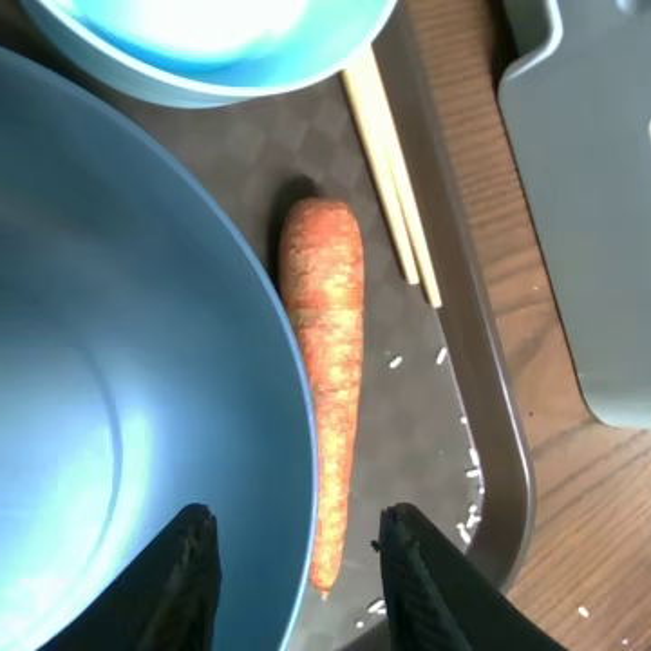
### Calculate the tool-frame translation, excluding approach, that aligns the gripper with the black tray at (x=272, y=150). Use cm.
left 0.7 centimeters / up 3.8 centimeters

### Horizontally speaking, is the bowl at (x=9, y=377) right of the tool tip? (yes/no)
no

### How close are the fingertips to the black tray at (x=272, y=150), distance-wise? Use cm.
14.1 centimeters

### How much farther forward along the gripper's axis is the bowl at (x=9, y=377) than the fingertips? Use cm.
6.9 centimeters

